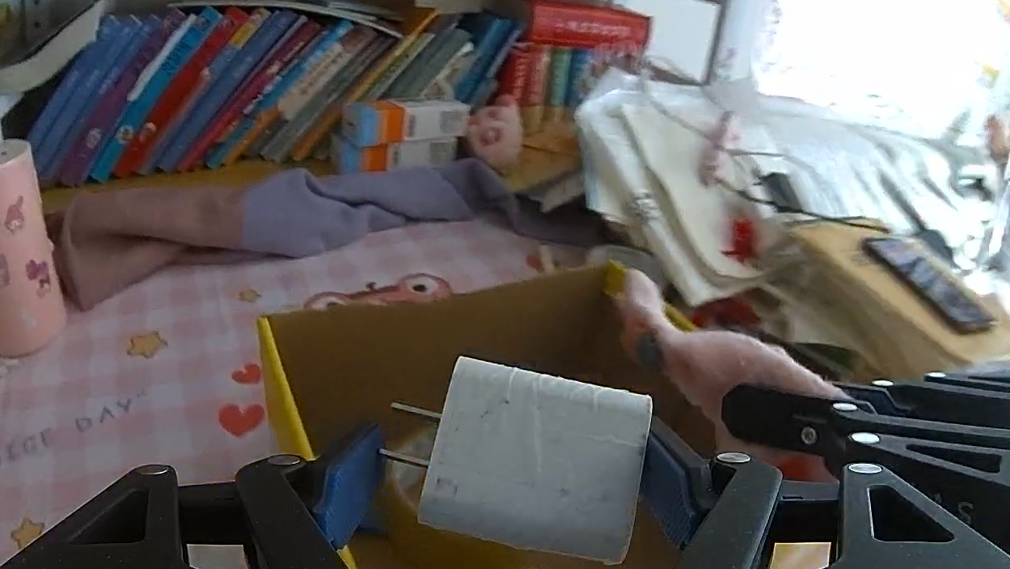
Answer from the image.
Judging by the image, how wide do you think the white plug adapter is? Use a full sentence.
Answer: In reality, the white plug adapter is 4.6cm wide.
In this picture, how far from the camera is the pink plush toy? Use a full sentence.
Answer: The pink plush toy appears at a camera distance of 18.9cm.
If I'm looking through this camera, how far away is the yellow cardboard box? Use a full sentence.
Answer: Along the camera's viewing axis, the yellow cardboard box is 24.9cm out.
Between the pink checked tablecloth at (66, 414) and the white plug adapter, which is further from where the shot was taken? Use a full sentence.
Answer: As for the white plug adapter and the pink checked tablecloth, the farther away is the pink checked tablecloth.
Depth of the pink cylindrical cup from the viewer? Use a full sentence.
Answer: The estimated depth of the pink cylindrical cup from the camera is 33.4cm.
